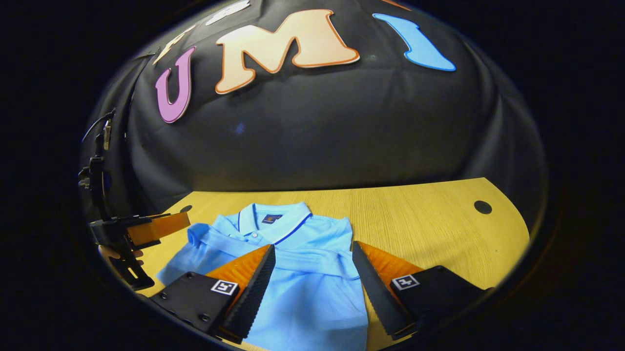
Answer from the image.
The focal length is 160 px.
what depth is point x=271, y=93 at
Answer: roughly 30.2 cm
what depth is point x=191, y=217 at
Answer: roughly 35.6 cm
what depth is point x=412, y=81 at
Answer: roughly 23.3 cm
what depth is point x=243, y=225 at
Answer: roughly 30.0 cm
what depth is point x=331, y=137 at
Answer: roughly 34.1 cm
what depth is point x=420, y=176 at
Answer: roughly 35.0 cm
